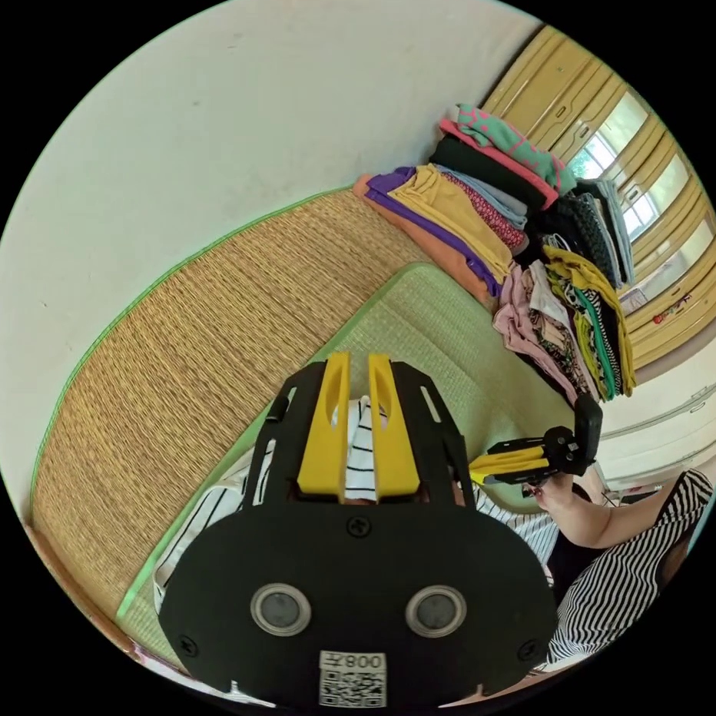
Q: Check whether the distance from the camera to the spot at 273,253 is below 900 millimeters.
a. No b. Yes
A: b
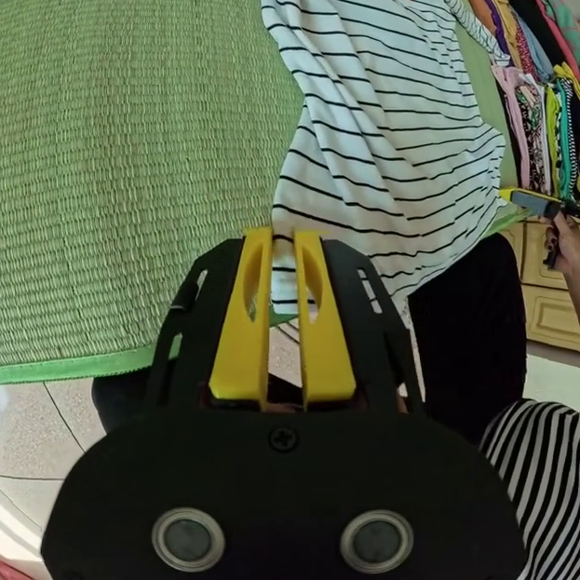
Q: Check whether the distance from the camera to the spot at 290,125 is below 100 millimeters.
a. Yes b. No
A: b
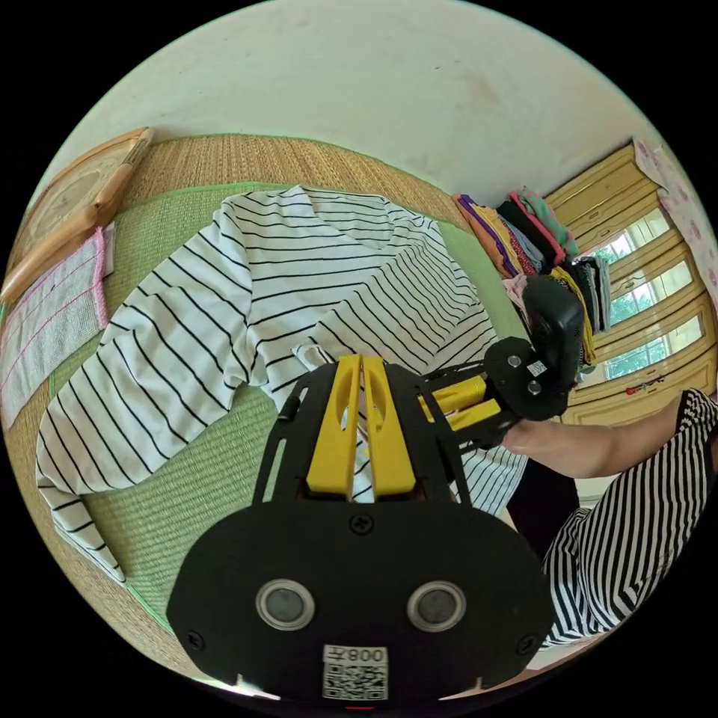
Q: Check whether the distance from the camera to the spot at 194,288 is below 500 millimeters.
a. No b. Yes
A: b
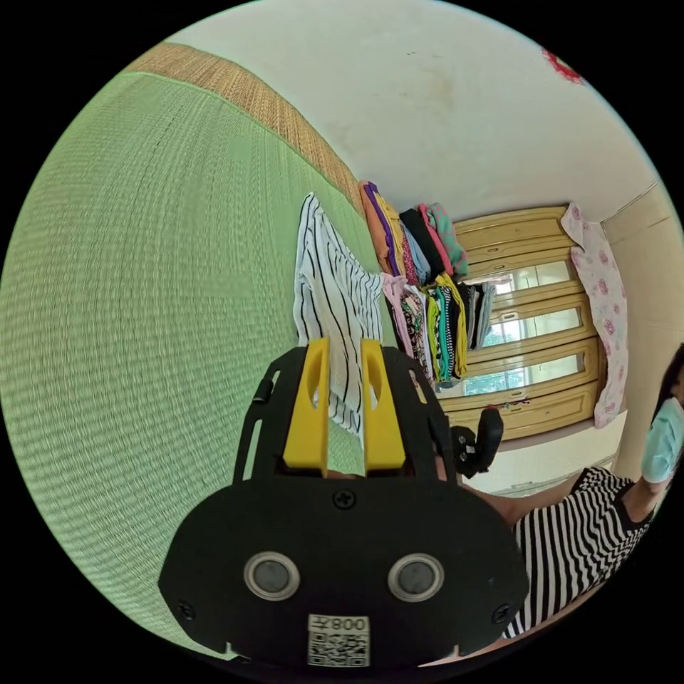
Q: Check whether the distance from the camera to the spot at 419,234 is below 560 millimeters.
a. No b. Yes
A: a
